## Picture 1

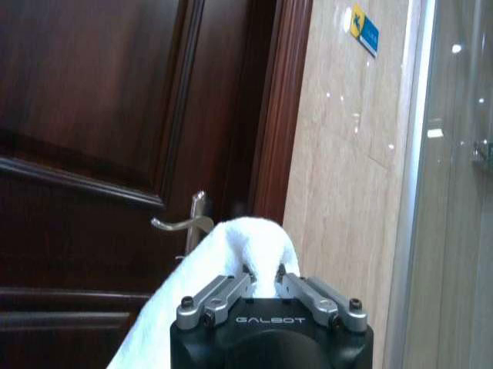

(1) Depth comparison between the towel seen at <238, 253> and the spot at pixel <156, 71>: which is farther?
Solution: The spot at pixel <156, 71>.
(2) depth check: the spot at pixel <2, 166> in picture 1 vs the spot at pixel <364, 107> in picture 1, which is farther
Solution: The spot at pixel <364, 107> in picture 1.
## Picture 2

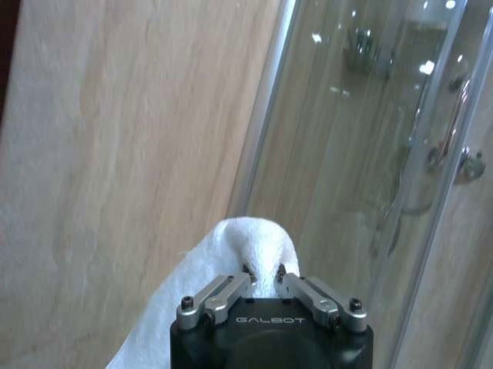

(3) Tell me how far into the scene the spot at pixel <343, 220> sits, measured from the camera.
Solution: 577 mm.
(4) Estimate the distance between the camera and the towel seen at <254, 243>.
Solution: 177 mm.
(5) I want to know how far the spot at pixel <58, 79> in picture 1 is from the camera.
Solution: 383 mm.
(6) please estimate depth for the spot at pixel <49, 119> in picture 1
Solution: 378 mm.
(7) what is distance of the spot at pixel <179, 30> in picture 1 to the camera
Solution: 484 mm.
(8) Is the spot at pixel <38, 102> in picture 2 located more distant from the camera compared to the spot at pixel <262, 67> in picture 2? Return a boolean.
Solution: False
